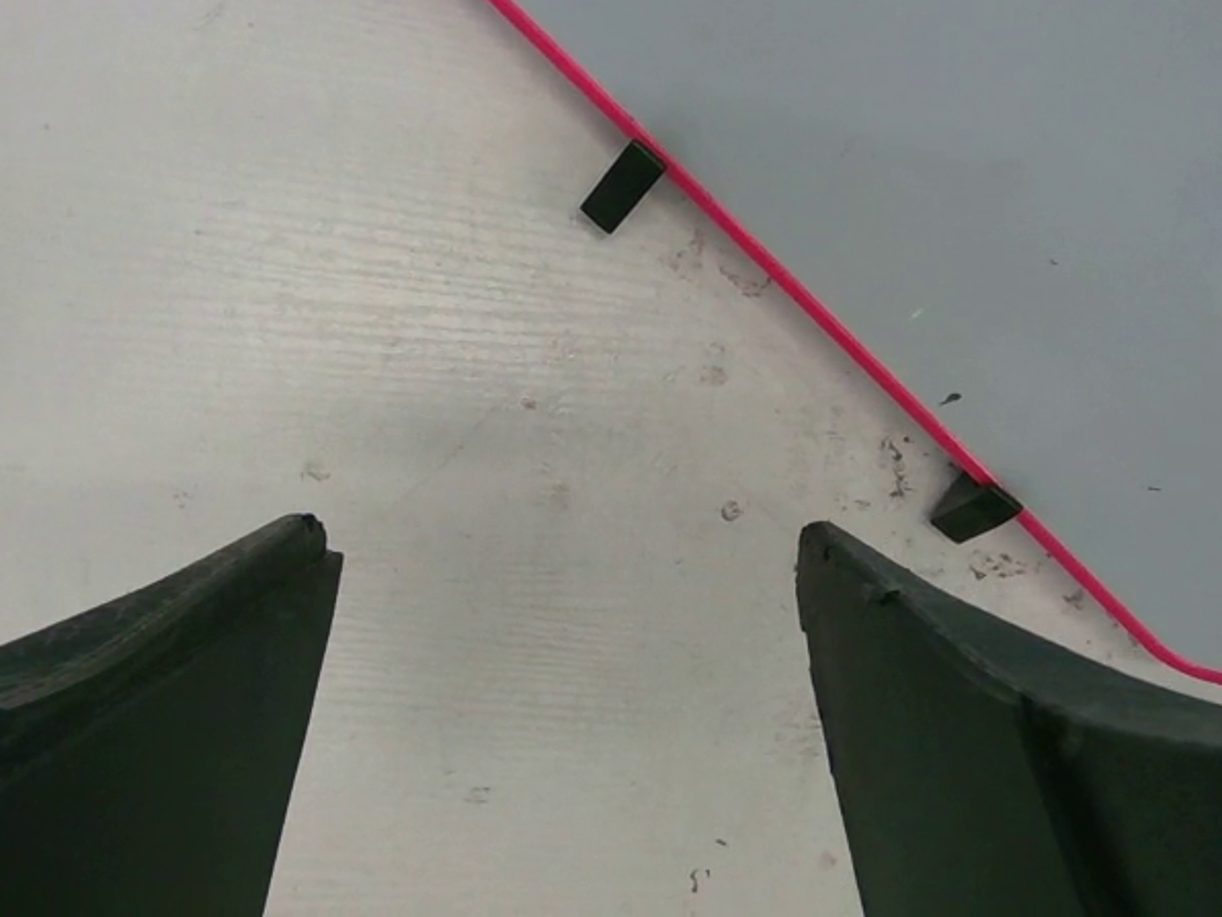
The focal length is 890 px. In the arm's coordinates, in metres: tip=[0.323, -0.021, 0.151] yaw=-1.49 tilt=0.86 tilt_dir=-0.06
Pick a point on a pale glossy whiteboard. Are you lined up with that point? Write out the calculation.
Pale glossy whiteboard: at (1085, 148)
Going straight down, the gripper lands at: (508, 470)
Error right in the image ≈ 0.203 m
Error up in the image ≈ 0.114 m
Image right, in the arm's axes = (cos(yaw), sin(yaw)) = (cos(-1.49), sin(-1.49)) = (0.081, -0.997)
Image up, in the arm's axes = (-sin(yaw), cos(yaw)) = (0.997, 0.081)
Move = error right × image right + error up × image up = 0.203 × (0.081, -0.997) + 0.114 × (0.997, 0.081) = (0.130, -0.193) m
New position = tip + move = (0.323, -0.021) + (0.130, -0.193) = (0.453, -0.214) m
Distance to move = √(0.130² + (-0.193)²) = 0.233 m
Lined up (within 0.02 m)? 0.233 ≥ 0.02, so no
